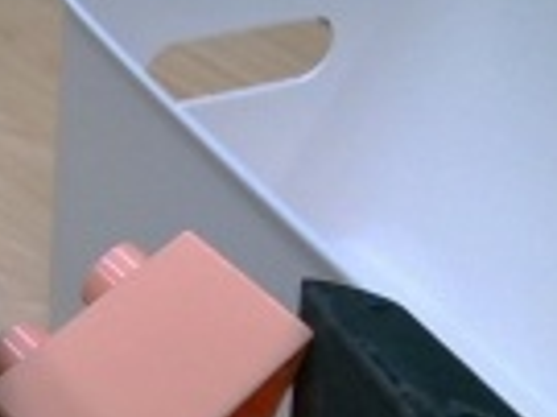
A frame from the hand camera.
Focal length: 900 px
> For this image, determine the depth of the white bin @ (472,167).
From the viewpoint of this photo, the white bin @ (472,167) is 37.2 centimeters away.
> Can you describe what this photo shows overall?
A salmon-pink toy brick is seen close up at the lower left, next to a dark object that looks like a gripper finger. Behind them is a pale white or grey bin with a rounded handle slot, and a light wood-look surface shows at the left and through the slot.
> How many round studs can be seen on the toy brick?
Two studs can be seen.
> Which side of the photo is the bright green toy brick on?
The brick is salmon-pink, at the lower left.
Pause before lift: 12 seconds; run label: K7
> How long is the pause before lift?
12 seconds
